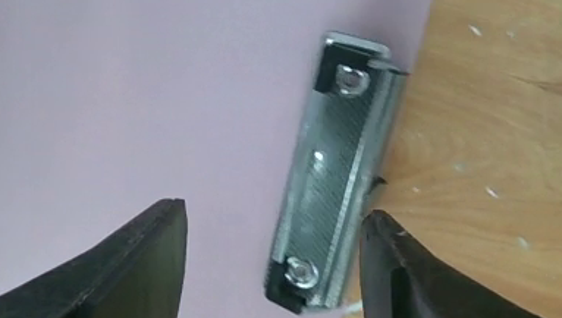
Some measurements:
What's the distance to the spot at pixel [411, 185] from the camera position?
about 8.4in
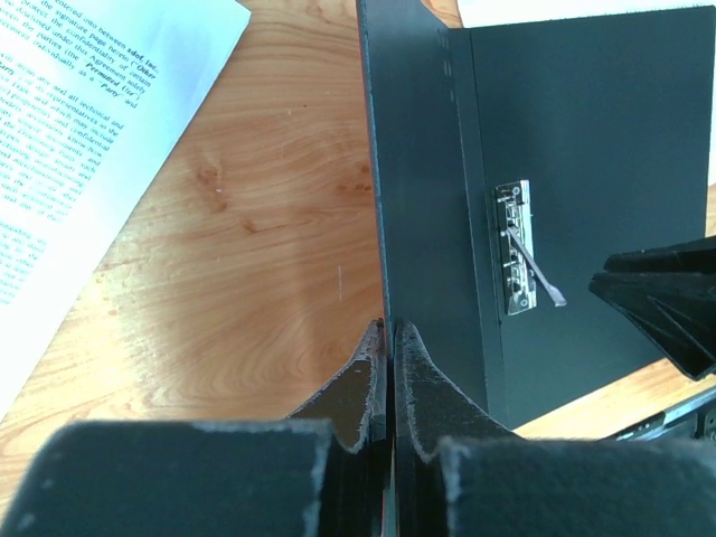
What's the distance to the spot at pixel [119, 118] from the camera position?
about 9.9in
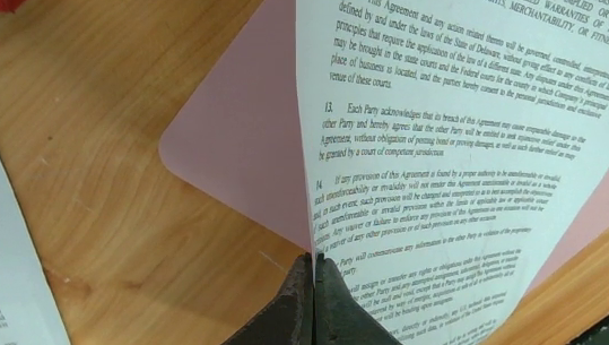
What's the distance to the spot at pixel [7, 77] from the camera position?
about 6.5in
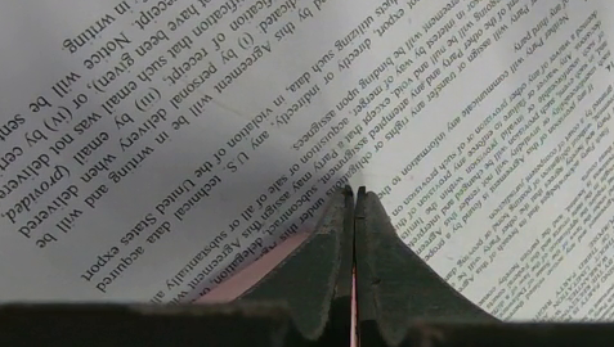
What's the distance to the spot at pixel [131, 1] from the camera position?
about 4.5in
